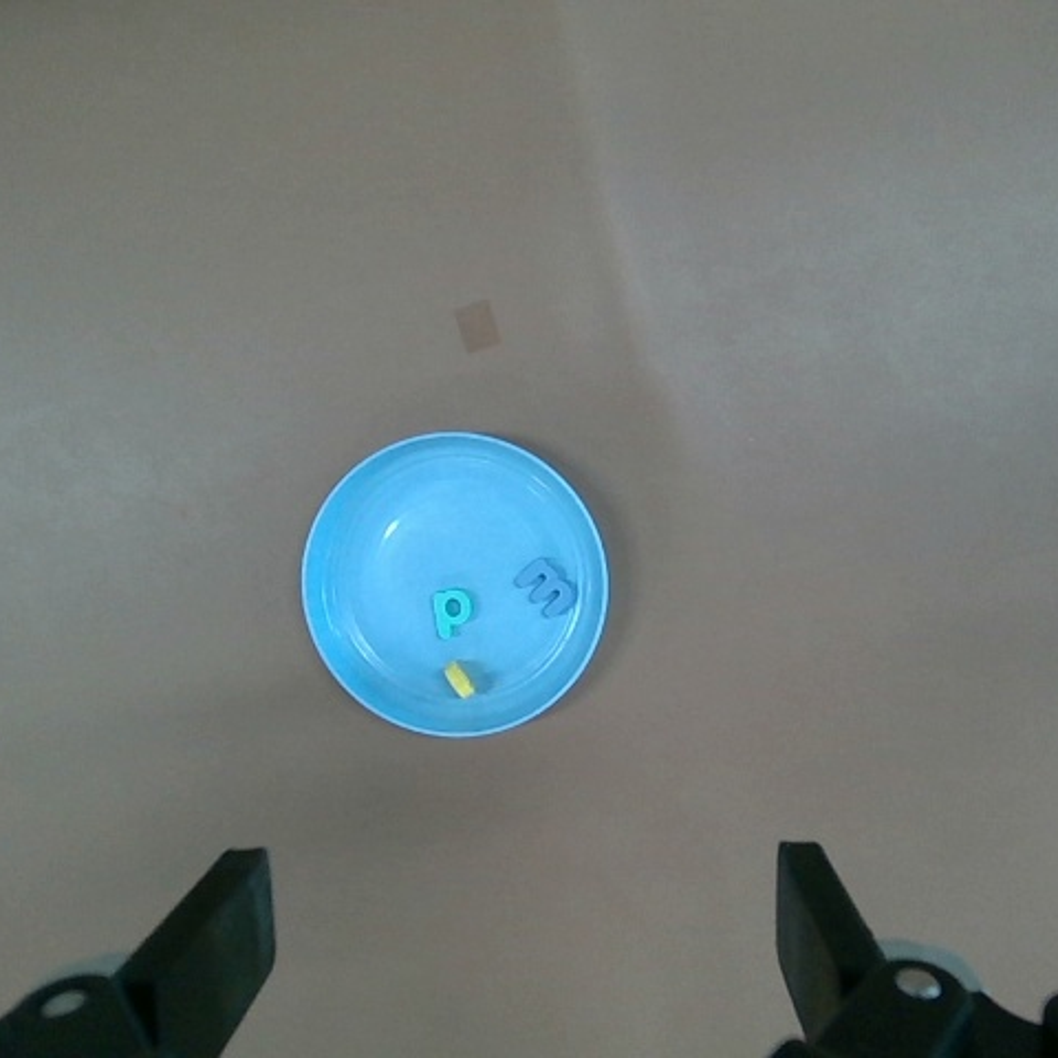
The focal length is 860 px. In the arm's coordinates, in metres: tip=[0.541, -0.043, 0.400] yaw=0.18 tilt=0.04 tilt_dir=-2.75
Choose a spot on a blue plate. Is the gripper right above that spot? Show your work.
Blue plate: pixel (455, 571)
Going straight down, the gripper lands at: (592, 575)
Offset right in the image ≈ -0.091 m
Offset up in the image ≈ 0.001 m
Image right, in the arm's axes = (cos(yaw), sin(yaw)) = (cos(0.18), sin(0.18)) = (0.984, 0.179)
Image up, in the arm's axes = (-sin(yaw), cos(yaw)) = (-0.179, 0.984)
Move = offset right × image right + offset up × image up = -0.091 × (0.984, 0.179) + 0.001 × (-0.179, 0.984) = (-0.090, -0.015) m
Target = tip + move = (0.541, -0.043) + (-0.090, -0.015) = (0.451, -0.058) m
Distance to move = √((-0.090)² + (-0.015)²) = 0.091 m
Lined up (within 0.02 m)? 0.091 ≥ 0.02, so no
